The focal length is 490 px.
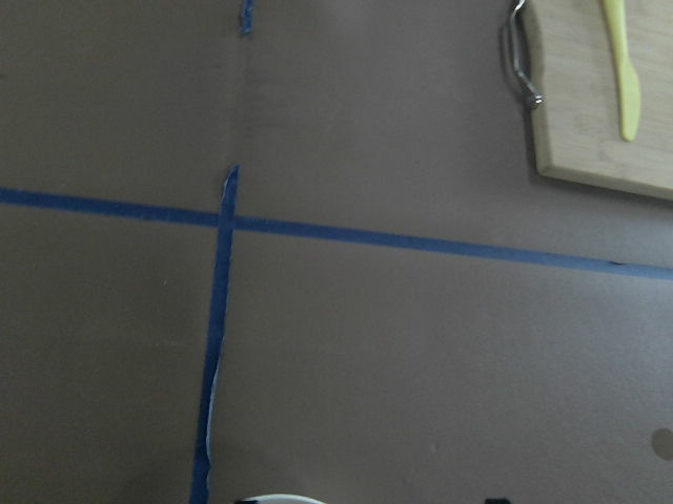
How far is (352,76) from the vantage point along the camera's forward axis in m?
0.370

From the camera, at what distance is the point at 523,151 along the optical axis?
1.288 ft

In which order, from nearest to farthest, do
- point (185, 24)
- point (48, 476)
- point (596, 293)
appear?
point (48, 476), point (185, 24), point (596, 293)

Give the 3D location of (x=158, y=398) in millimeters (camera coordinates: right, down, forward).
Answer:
(-102, 83, 279)

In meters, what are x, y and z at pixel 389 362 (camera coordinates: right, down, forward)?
(0.035, 0.071, 0.320)

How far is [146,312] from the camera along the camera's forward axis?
290mm

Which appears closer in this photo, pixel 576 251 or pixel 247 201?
pixel 247 201

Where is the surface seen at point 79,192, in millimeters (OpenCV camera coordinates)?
(-156, -37, 297)

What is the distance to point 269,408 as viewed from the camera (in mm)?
294

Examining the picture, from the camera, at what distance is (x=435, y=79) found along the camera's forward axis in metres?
0.390

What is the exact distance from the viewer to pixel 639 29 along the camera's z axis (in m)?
0.450

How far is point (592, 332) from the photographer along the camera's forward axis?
36.5 centimetres

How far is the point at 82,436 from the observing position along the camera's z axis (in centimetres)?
26.5

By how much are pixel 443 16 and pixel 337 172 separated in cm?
18.0

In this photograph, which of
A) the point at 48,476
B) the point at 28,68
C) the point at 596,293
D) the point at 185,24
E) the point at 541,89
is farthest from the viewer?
the point at 541,89

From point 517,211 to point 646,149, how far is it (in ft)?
0.452

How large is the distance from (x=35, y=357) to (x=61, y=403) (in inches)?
1.16

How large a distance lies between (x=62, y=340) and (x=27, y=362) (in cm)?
2.0

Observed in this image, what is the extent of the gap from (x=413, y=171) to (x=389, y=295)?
0.317 feet

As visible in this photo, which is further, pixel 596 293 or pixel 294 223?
pixel 596 293

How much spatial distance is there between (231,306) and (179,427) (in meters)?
0.076

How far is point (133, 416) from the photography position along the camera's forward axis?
10.79 inches

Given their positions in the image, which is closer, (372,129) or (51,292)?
(51,292)
